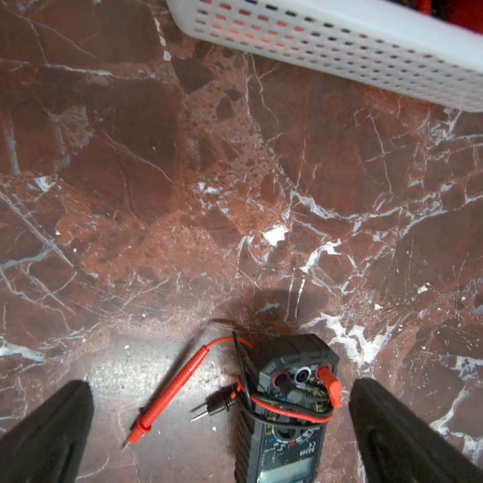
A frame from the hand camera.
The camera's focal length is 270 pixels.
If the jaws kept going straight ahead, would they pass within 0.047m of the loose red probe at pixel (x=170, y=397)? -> nope
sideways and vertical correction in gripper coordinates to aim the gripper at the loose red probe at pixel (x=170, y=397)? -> 0.037m to the left, then 0.100m down
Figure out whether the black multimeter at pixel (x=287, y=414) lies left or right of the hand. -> right
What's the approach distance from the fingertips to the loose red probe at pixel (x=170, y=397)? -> 0.067m
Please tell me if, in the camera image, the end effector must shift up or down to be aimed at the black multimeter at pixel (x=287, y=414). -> down
